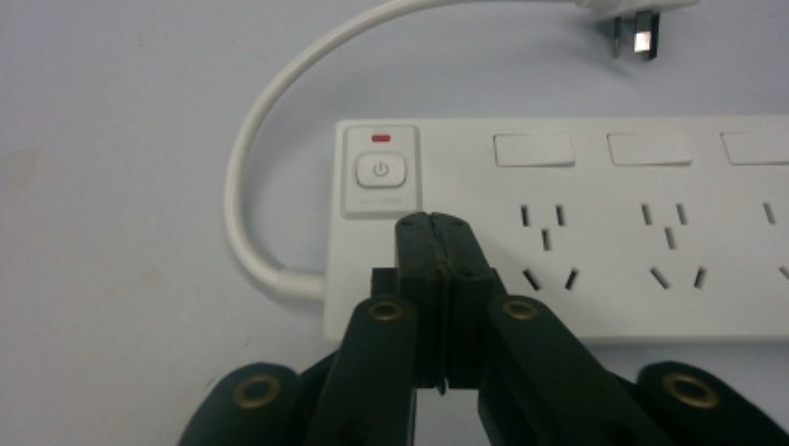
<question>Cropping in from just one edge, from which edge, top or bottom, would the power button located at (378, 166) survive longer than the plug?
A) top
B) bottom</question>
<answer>A)</answer>
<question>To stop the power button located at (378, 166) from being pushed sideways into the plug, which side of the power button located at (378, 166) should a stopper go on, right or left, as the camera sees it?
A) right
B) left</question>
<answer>A)</answer>
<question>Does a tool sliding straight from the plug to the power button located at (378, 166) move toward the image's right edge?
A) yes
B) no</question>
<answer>B)</answer>
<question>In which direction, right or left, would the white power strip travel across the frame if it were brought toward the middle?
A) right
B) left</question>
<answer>B)</answer>
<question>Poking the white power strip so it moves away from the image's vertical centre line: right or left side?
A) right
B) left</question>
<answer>B)</answer>
